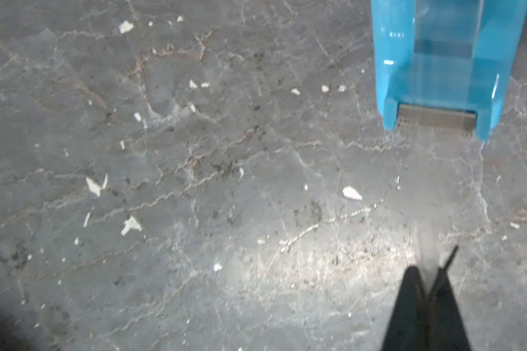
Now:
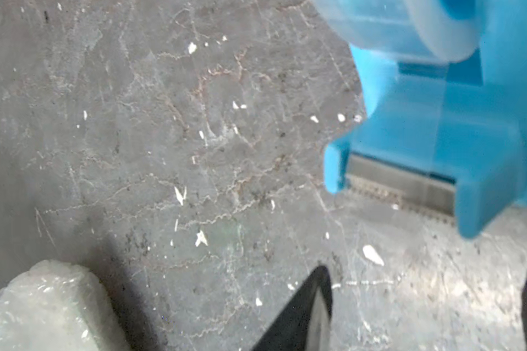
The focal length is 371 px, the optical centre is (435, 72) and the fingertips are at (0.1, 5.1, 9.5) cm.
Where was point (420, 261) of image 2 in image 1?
[394, 188]
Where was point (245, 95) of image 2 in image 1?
[208, 74]
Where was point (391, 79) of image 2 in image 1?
[408, 52]
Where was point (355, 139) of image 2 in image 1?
[402, 93]
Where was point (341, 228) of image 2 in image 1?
[321, 178]
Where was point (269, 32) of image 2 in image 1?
[244, 15]
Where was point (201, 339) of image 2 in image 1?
[126, 331]
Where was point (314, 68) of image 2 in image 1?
[297, 48]
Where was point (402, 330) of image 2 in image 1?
[377, 243]
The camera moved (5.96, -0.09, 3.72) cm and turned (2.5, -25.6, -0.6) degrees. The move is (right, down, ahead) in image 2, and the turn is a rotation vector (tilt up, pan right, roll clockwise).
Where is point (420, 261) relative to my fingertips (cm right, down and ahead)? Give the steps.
Same point in image 1: (394, 188)
Lens distortion: small
With the camera's turn undone = (394, 188) rotated by (-2.5, 25.6, 0.6) degrees = (564, 213)
Disparity in x = 564 - 420 = 144 px
Pixels from centre = 564 - 435 = 129 px
Depth = (focal length · move right - pixels from centre · move ahead) / disparity = (371 · 5.96 - 129 · 3.72) / 144 = (2211.16 - 479.88) / 144 = 1731.28 / 144 = 12.0 cm
Right of the camera ≈ -0.5 cm
Down from the camera ≈ 5.7 cm
Offset = (right, down, depth) - fingertips = (-0.5, 5.7, 12.0) - (0.1, 5.1, 9.5) = (-0.6, 0.6, 2.5) cm
Between the fingers? no
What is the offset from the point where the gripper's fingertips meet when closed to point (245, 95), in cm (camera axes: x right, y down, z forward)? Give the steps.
Same point in image 1: (208, 74)
Lens distortion: small
With the camera's turn undone = (208, 74) rotated by (-2.5, 25.6, 0.6) degrees = (397, 88)
Disparity in x = 397 - 245 = 152 px
Pixels from centre = 397 - 435 = -38 px
Depth = (focal length · move right - pixels from centre · move ahead) / disparity = (371 · 5.96 - (-38) · 3.72) / 152 = (2211.16 - (-141.36)) / 152 = 2352.52 / 152 = 15.5 cm
Right of the camera = (x - centre x) · depth / focal length = (245 - 435) · 15.5 / 371 = -7.9 cm
Down from the camera = (y - centre y) · depth / focal length = (95 - 72) · 15.5 / 371 = 1.0 cm
Offset = (right, down, depth) - fingertips = (-7.9, 1.0, 15.5) - (0.1, 5.1, 9.5) = (-8.0, -4.1, 6.0) cm
Between the fingers? no
